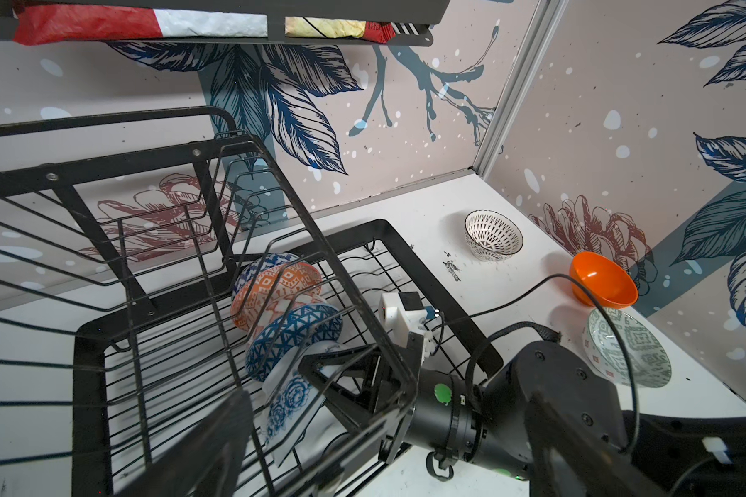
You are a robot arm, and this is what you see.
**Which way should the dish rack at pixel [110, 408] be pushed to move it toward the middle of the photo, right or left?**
Right

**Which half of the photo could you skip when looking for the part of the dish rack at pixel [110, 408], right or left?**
Right

